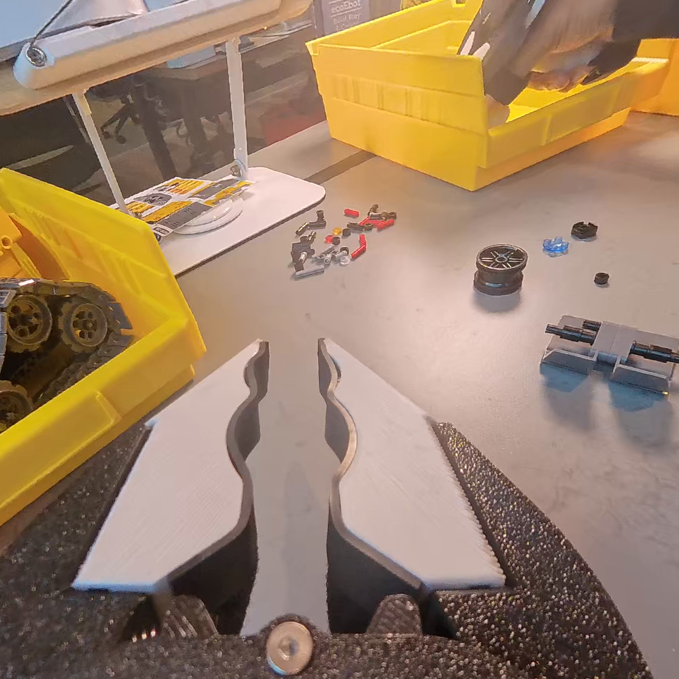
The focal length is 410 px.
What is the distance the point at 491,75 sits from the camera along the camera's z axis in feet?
1.254

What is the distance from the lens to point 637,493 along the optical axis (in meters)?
0.179

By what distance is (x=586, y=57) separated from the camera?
1.267 ft

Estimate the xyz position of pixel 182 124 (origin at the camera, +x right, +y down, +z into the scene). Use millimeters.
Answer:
(-817, -1069, 2167)

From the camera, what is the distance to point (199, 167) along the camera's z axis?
2295mm

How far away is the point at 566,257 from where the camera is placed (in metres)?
0.313

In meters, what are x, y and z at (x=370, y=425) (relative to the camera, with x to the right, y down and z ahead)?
(0.006, 0.021, 0.095)

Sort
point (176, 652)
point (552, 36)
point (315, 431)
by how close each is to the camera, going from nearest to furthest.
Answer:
1. point (176, 652)
2. point (315, 431)
3. point (552, 36)

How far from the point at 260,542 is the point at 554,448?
144 millimetres

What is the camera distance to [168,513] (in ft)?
0.224

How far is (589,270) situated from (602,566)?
0.202m

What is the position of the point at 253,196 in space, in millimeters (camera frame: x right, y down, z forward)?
(-100, -155, 472)

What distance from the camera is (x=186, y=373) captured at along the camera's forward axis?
254 millimetres

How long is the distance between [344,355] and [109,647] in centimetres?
9.1

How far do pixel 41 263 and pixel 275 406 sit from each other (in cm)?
19.6

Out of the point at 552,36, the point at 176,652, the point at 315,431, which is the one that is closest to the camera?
the point at 176,652

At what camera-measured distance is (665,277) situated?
11.14 inches

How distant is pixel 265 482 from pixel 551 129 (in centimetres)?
37.3

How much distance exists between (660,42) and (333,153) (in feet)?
1.038

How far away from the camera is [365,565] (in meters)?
0.066

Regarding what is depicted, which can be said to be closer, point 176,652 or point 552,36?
point 176,652
